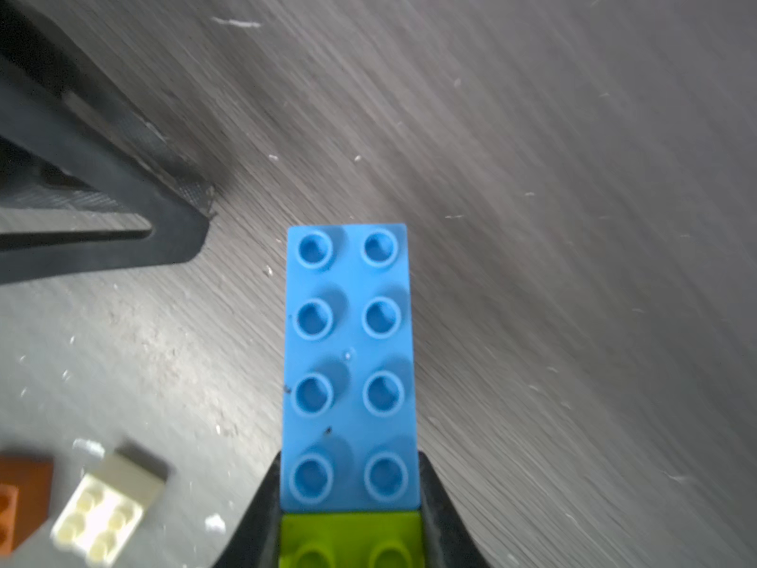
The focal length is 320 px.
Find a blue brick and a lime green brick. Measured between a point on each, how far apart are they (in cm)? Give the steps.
Blue brick: pixel (348, 452), depth ≈ 7.3 cm
Lime green brick: pixel (323, 539), depth ≈ 6.9 cm
Gap in the image plane ≈ 1.7 cm
Depth gap = 7.3 − 6.9 = 0.4 cm
Total distance = √(gap in the image plane² + depth gap²) = √(1.7² + 0.4²) = 1.7 cm
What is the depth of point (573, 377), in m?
0.178
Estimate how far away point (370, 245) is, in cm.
8.5
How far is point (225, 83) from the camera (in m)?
0.154
